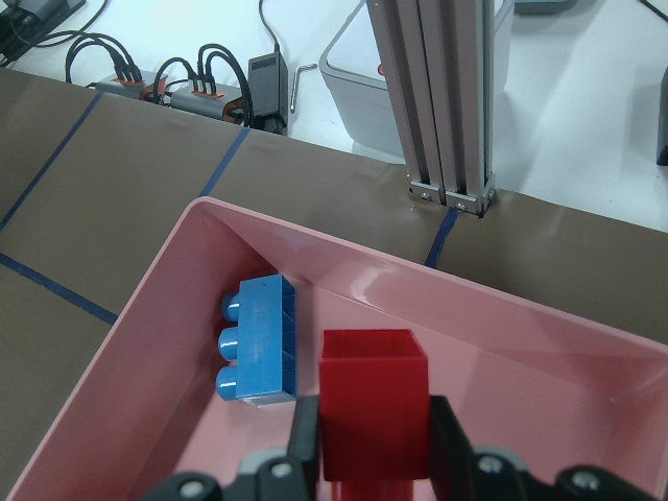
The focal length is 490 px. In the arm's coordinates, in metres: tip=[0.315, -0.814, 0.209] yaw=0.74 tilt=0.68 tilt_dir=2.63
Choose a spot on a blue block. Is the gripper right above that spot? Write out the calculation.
Blue block: at (261, 347)
Spot straight below the gripper: (371, 425)
Error right in the picture ~ -0.114 m
Error up in the picture ~ 0.093 m
Picture right, in the arm's axes = (cos(yaw), sin(yaw)) = (cos(0.74), sin(0.74)) = (0.738, 0.674)
Picture up, in the arm's axes = (-sin(yaw), cos(yaw)) = (-0.674, 0.738)
Move = error right * picture right + error up * picture up = -0.114 * (0.738, 0.674) + 0.093 * (-0.674, 0.738) = (-0.147, -0.008) m
Goal = tip + move = (0.315, -0.814) + (-0.147, -0.008) = (0.168, -0.822) m
Length of the move = sqrt((-0.147)**2 + (-0.008)**2) = 0.147 m
Lined up (within 0.02 m)? 0.147 >= 0.02, so no
